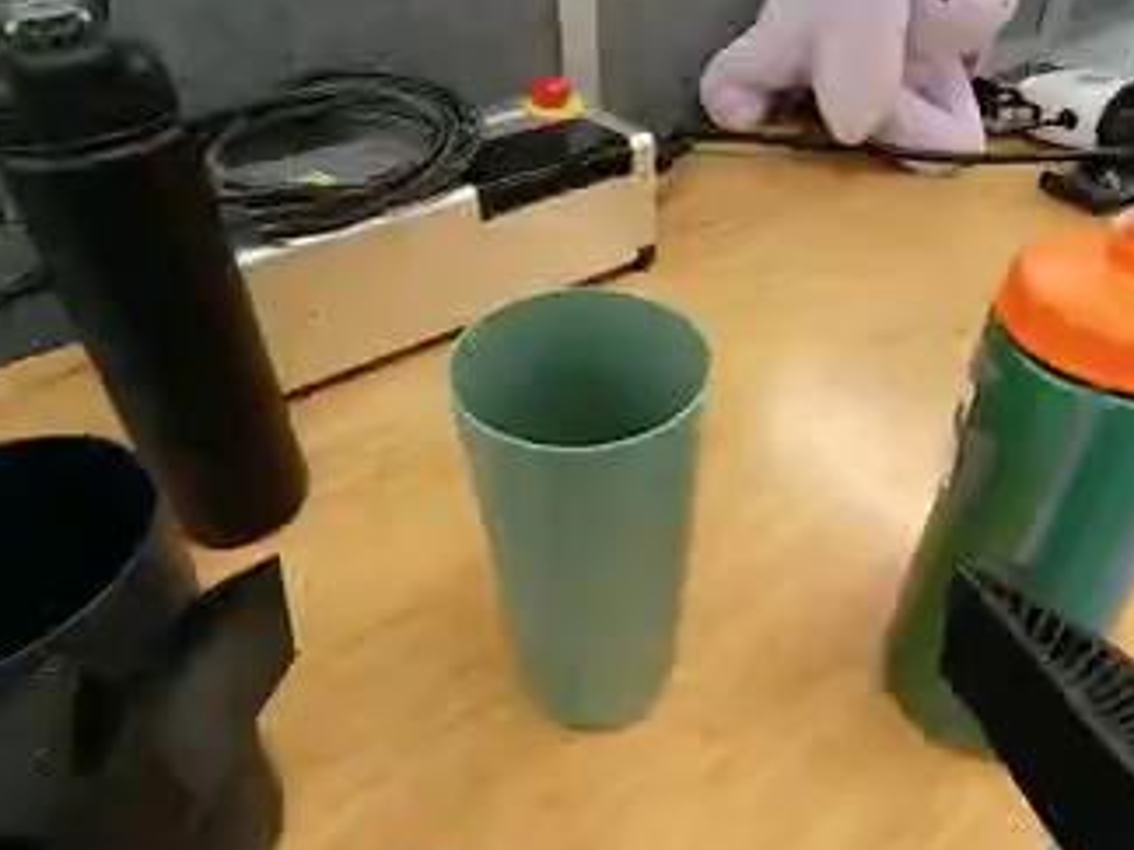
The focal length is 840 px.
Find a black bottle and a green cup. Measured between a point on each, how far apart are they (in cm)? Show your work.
Black bottle: at (78, 103), depth: about 30.1 cm
Green cup: at (575, 390), depth: about 33.0 cm
Offset in the image plane: about 20.7 cm
Depth offset = 33.0 - 30.1 = 2.9 cm
Distance = sqrt(offset in the image plane^2 + depth offset^2) = sqrt(20.7^2 + 2.9^2) = 20.9 cm
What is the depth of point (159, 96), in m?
0.324
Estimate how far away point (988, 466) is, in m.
0.260
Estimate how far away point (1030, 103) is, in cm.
78.2
